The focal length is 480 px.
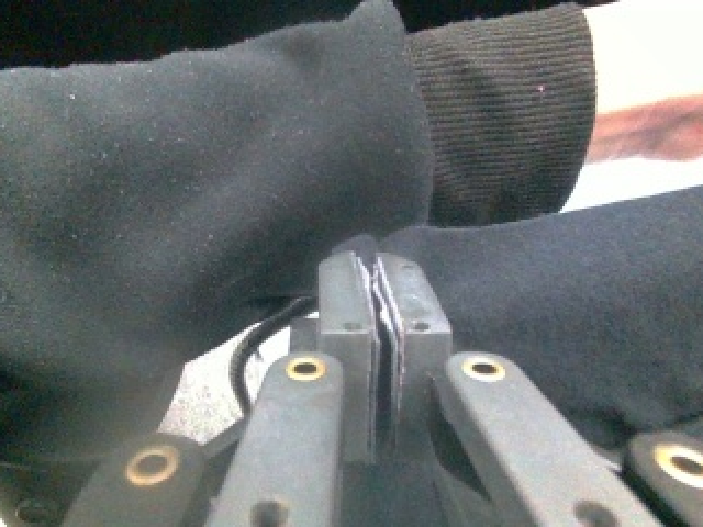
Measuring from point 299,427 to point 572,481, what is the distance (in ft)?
0.103

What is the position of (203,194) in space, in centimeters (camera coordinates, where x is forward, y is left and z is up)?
(12.8, 4.1, 1.9)

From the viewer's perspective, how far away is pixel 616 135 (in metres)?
0.149

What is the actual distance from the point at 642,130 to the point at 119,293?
6.27 inches

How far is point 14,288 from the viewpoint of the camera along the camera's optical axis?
0.116 metres

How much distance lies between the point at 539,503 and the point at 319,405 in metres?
0.028

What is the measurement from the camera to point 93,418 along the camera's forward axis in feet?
0.696

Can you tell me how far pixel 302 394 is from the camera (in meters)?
0.067

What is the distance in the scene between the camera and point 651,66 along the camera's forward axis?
139mm

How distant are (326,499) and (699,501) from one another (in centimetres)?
3.8

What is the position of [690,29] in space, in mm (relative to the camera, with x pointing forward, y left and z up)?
(138, -94, 65)

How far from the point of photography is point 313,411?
63mm

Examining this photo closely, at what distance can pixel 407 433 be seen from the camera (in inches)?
3.32

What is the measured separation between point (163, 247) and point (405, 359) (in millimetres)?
77

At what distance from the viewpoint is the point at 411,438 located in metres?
0.084

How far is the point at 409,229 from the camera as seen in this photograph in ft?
0.461

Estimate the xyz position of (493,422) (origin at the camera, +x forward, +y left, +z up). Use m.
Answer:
(0.061, -0.018, -0.020)
